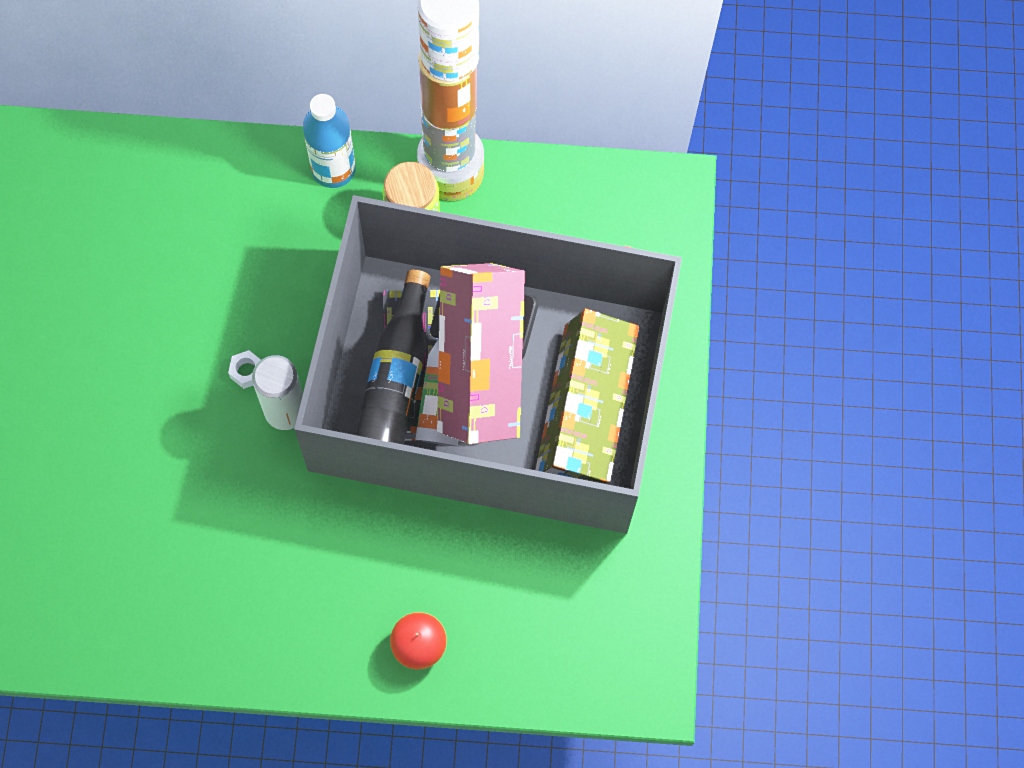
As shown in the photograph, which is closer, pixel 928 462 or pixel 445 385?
pixel 445 385

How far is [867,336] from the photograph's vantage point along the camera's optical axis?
301.0 centimetres

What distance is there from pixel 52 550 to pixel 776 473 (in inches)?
47.94

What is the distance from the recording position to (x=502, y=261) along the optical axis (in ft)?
7.44

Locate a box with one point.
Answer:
(480,352)

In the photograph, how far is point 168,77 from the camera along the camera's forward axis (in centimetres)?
290.8

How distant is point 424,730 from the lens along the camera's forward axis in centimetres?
278.8

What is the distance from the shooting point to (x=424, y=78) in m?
2.09

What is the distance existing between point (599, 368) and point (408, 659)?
1.366 ft

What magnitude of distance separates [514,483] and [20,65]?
1.27 m

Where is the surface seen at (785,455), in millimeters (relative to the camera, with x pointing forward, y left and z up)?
(2940, -440, -115)

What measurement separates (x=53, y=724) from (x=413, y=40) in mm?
1173

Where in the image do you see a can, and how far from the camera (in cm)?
(278,391), 214.0 cm

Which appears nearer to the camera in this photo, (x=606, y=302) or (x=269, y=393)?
(x=269, y=393)

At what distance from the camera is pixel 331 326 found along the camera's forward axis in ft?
7.12

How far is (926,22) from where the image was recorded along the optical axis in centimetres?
320.5

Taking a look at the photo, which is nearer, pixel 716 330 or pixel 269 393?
pixel 269 393

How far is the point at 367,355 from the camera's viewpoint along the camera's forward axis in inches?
90.40

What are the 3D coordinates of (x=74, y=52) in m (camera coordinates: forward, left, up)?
(2.852, 0.683, 0.518)
